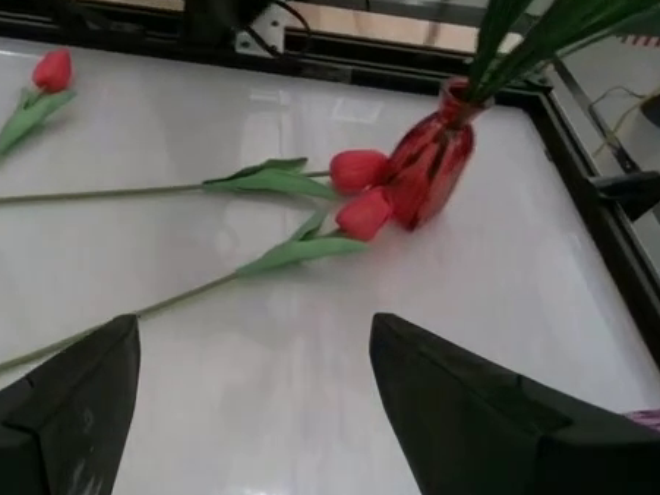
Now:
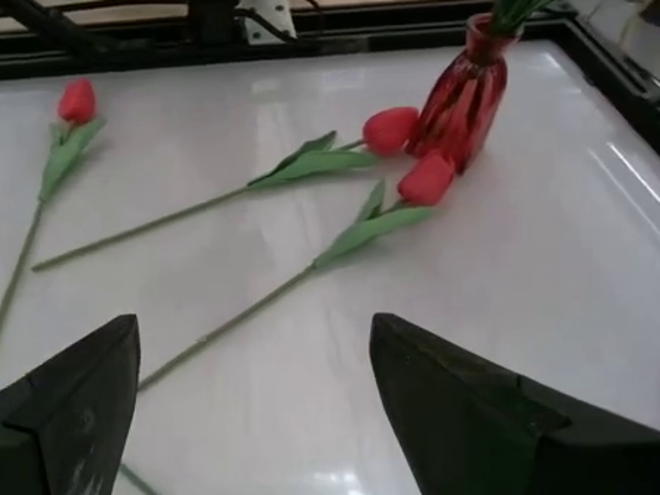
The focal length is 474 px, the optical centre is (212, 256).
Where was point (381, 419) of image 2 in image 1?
[264, 432]
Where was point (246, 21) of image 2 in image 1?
[238, 29]
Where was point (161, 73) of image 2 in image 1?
[147, 62]
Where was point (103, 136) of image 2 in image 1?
[71, 109]
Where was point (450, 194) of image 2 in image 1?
[385, 235]
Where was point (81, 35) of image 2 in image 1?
[73, 8]
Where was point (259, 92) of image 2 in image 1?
[236, 100]
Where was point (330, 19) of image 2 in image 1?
[319, 44]
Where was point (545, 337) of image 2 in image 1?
hidden
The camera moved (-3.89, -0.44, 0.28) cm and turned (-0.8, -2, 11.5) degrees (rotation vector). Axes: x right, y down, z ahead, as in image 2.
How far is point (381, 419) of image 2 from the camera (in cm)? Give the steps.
In image 1: (264, 432)
Lens distortion: small
Corrected for the turn = (264, 432) rotated by (0.8, 2, -11.5) degrees = (314, 410)
Parallax in x = 314 - 381 = -67 px
Pixels from centre = 314 - 212 = 102 px
Depth = (focal length * move right - pixels from centre * move ahead) / parallax = (474 * (-3.89) - 102 * 0.28) / (-67) = (-1843.86 - 28.56) / (-67) = -1872.42 / (-67) = 27.9 cm
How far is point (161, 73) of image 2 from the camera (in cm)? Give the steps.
In image 1: (147, 62)
Lens distortion: small
Corrected for the turn = (147, 62) rotated by (0.8, 2, -11.5) degrees = (125, 71)
Parallax in x = 125 - 161 = -36 px
Pixels from centre = 125 - 212 = -87 px
Depth = (focal length * move right - pixels from centre * move ahead) / parallax = (474 * (-3.89) - (-87) * 0.28) / (-36) = (-1843.86 - (-24.36)) / (-36) = -1819.5 / (-36) = 50.5 cm
